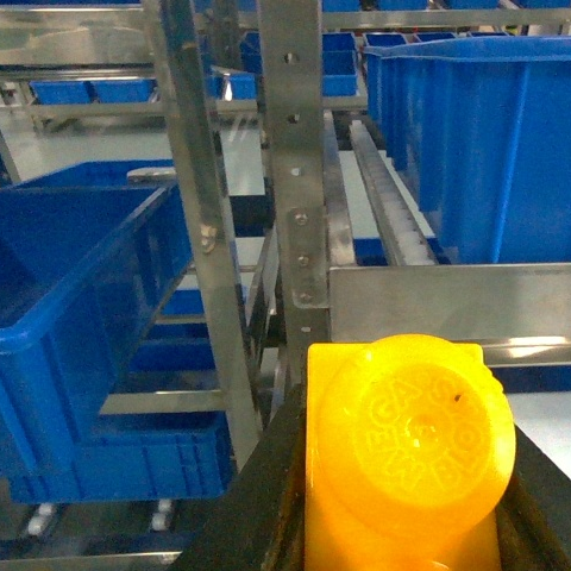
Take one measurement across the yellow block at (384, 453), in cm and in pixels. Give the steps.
Actual span ~ 3.0 cm
Endpoints: (307, 453), (514, 453)
Span in pixels = 514 - 307 = 207 px
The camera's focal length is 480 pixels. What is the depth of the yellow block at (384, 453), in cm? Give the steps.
Distance = focal length * actual span / span in pixels = 480 * 3.0 / 207 = 7.0 cm
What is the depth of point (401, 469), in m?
0.067
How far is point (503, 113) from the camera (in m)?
0.327
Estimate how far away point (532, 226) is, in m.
0.368
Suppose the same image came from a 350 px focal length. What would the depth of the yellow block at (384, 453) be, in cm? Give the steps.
Distance = focal length * actual span / span in pixels = 350 * 3.0 / 207 = 5.1 cm
